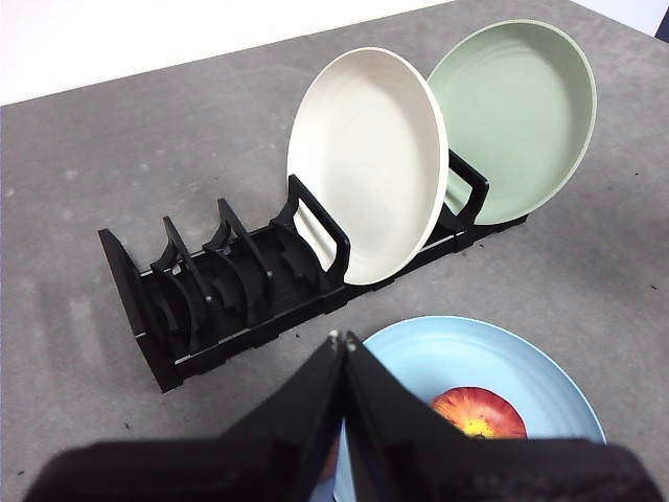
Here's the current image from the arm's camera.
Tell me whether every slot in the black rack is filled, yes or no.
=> No, several of the slots are empty.
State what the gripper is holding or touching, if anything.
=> Nothing clearly visible
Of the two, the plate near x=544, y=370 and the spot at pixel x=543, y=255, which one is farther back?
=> The spot at pixel x=543, y=255.
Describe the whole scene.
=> A black dish rack stands on a grey surface, with a white plate and a pale green plate propped up in it. In front of the rack is a light blue plate with a red and yellow apple on it. The dark, blurry gripper covers part of the view at the bottom.
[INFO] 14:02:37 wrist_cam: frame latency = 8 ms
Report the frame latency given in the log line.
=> 8 ms
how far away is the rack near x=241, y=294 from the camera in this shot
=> ~41.6 cm.
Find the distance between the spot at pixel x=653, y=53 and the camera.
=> ~79.5 cm.
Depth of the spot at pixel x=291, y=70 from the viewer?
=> ~72.9 cm.
